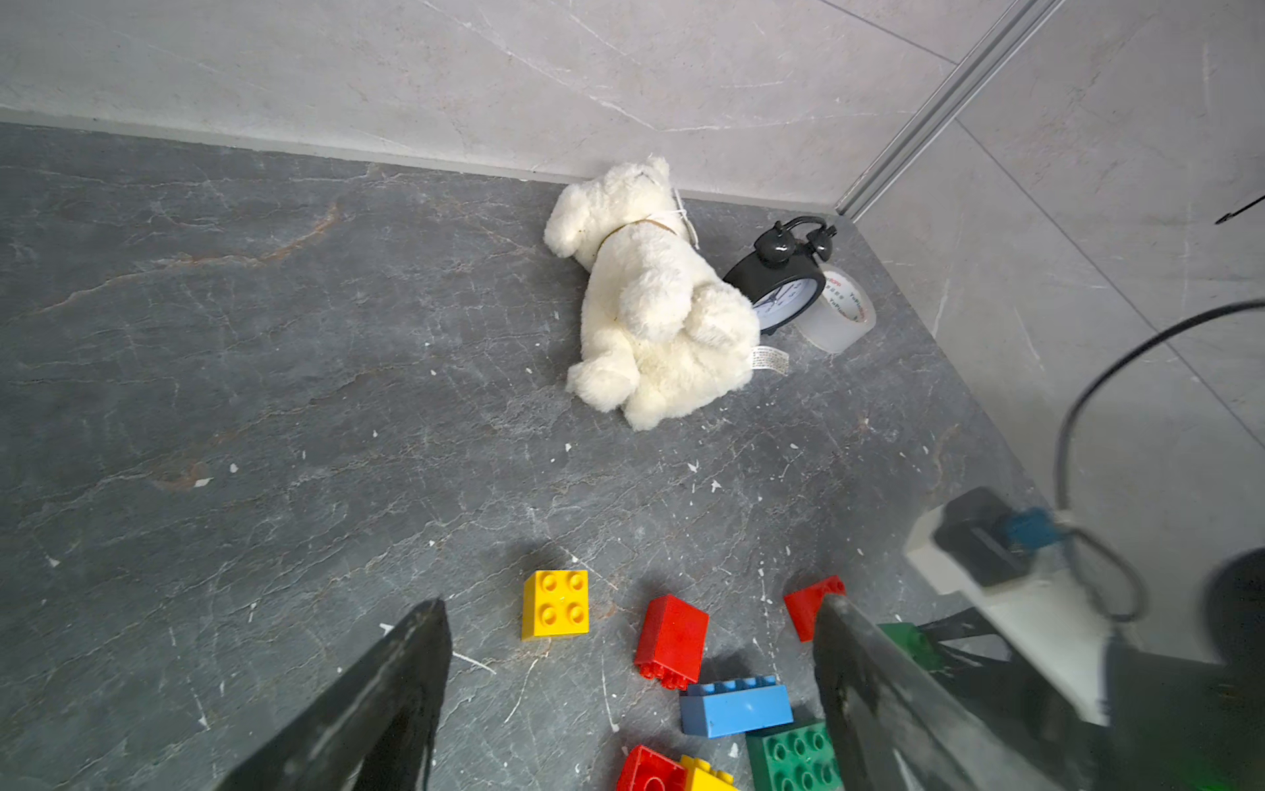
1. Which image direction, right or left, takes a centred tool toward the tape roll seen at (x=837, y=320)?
right
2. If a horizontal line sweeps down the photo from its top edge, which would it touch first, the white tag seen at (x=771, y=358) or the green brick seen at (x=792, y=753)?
the white tag
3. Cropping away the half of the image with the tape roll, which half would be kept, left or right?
left
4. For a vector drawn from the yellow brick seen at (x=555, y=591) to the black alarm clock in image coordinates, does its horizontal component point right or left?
right
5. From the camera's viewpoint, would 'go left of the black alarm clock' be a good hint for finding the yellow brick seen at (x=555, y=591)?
yes
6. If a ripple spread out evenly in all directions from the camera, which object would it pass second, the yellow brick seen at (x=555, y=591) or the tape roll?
the tape roll
